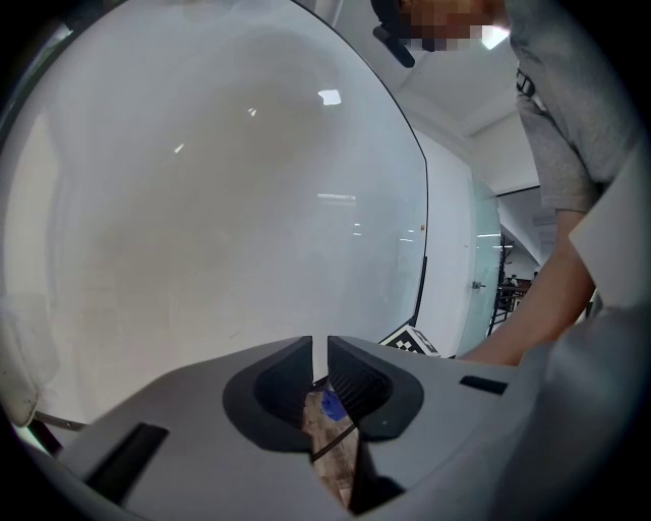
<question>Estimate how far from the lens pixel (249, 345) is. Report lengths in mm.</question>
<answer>165 millimetres</answer>
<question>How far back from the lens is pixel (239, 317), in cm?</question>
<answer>15.4 centimetres</answer>
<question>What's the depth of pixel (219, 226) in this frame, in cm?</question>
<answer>13.2 centimetres</answer>
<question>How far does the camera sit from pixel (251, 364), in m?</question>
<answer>0.061 metres</answer>
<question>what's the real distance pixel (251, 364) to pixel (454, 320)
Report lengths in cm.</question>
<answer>202.8 centimetres</answer>
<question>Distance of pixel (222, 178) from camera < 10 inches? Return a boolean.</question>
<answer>true</answer>
